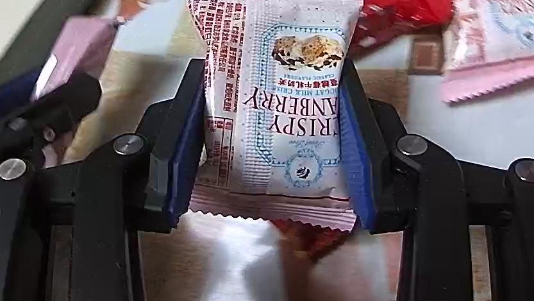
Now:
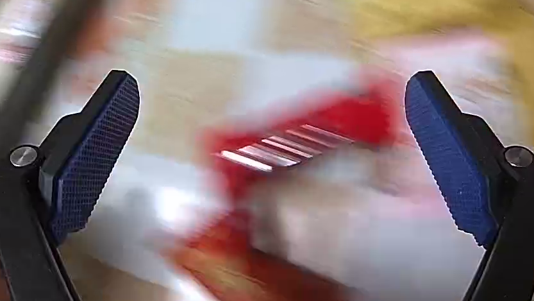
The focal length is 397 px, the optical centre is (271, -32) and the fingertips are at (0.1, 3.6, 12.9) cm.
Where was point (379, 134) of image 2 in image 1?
[419, 22]
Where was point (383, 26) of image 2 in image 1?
out of view
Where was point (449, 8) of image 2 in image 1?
out of view
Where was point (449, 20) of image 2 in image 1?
out of view
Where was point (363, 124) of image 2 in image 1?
[403, 15]
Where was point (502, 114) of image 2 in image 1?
out of view
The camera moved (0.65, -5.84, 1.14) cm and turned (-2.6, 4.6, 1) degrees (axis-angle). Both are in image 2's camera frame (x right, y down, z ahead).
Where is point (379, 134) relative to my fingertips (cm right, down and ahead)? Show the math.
Match in image 1: (419, 22)
Lens distortion: too large to triangulate
Estimated depth ≈ 15.0 cm
Right of the camera ≈ 4.5 cm
Down from the camera ≈ 6.9 cm
From the fingertips = (right, down, depth) − fingertips = (4.5, 6.9, 15.0) − (0.1, 3.6, 12.9) = (4.4, 3.3, 2.1) cm
Between the fingers? no
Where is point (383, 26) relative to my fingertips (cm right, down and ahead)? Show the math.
Match in image 1: out of view, so can't triangulate
Estimated depth ≈ 18.3 cm
Right of the camera ≈ 5.3 cm
Down from the camera ≈ 2.8 cm
From the fingertips = (right, down, depth) − fingertips = (5.3, 2.8, 18.3) − (0.1, 3.6, 12.9) = (5.2, -0.8, 5.4) cm
Between the fingers? no
